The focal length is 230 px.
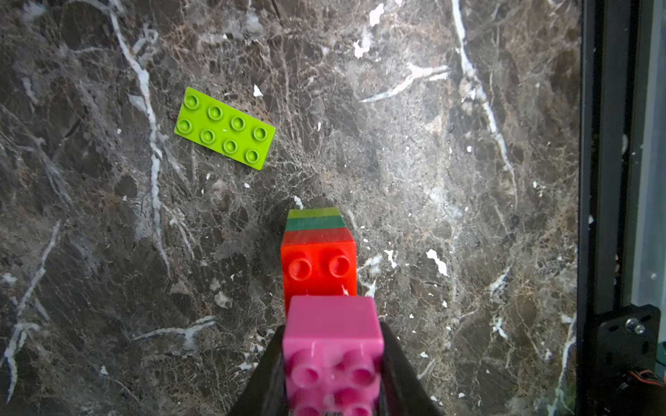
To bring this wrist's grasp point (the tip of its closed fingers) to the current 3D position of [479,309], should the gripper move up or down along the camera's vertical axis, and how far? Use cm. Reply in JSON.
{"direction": "down", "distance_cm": 4.8}

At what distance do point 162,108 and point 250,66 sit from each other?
0.227ft

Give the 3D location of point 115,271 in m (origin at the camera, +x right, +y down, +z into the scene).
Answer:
(-0.172, 0.053, 0.189)

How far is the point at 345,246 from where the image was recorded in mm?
98

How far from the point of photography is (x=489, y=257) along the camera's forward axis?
21.8 cm

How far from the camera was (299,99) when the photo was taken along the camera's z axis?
0.175m

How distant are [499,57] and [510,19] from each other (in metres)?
0.025

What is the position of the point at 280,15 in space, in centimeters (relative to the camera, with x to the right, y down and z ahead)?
(-3.2, -12.2, 16.3)

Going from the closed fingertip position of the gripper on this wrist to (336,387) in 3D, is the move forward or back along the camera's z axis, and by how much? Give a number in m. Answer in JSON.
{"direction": "back", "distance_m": 0.020}

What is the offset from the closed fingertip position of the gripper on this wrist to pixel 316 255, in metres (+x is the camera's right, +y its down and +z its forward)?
(-0.004, -0.030, 0.002)

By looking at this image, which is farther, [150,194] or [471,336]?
[471,336]

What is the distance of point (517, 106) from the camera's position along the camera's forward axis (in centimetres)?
19.1

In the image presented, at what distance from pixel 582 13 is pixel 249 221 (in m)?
0.303

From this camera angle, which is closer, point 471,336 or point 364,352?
point 364,352

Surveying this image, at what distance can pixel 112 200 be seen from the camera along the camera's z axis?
0.583 ft

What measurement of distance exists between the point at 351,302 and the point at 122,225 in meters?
0.195

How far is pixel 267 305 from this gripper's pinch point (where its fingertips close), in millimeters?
128

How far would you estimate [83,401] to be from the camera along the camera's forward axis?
0.210 metres

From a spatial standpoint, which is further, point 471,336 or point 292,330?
point 471,336

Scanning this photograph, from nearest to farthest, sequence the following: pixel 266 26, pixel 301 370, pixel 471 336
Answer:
pixel 301 370
pixel 266 26
pixel 471 336

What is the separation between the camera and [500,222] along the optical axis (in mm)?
211

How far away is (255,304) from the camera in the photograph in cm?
20.6

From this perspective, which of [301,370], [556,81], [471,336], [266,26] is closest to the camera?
[301,370]

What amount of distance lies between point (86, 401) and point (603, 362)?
511 millimetres

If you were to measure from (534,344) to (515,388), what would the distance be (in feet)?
0.172

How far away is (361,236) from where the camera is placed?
0.662ft

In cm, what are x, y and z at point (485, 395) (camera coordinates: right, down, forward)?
(4.2, 4.8, 6.2)
